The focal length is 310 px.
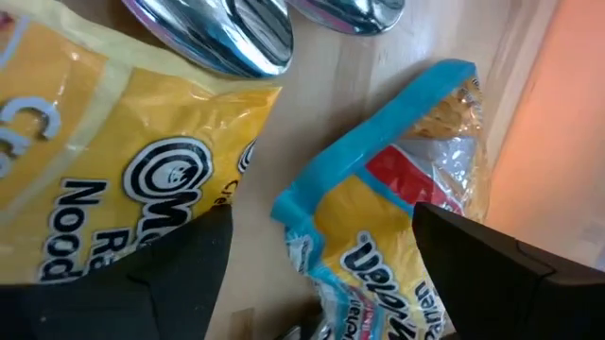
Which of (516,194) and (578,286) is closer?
(578,286)

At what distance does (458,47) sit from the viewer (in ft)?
0.51

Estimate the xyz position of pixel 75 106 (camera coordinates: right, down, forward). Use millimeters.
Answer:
(-50, -14, 67)

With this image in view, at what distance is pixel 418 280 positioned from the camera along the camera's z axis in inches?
4.59

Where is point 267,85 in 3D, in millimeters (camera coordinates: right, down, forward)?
(-11, -27, 100)

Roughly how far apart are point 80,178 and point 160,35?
0.04m

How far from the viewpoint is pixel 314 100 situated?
130 millimetres

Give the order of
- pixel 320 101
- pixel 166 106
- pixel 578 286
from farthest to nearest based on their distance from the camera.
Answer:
pixel 320 101 > pixel 166 106 > pixel 578 286

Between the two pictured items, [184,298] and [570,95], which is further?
[570,95]

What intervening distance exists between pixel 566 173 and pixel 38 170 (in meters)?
0.34

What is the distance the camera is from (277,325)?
0.569ft

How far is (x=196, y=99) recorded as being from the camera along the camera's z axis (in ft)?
0.28

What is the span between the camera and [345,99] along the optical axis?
0.447 feet

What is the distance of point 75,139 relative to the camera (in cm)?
6.8

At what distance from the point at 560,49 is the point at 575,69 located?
0.03m

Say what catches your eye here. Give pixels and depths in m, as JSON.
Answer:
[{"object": "larger yellow noodle packet", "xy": [104, 179], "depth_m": 0.074}]

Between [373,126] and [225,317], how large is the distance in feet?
0.39

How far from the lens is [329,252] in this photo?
4.26 inches
